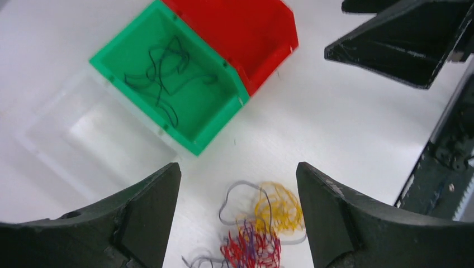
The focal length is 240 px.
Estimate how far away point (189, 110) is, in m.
0.382
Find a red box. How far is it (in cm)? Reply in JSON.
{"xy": [246, 28], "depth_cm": 40.4}
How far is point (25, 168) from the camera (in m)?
0.343
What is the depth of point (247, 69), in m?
0.401
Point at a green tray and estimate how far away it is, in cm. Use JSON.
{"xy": [183, 86], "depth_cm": 38.2}
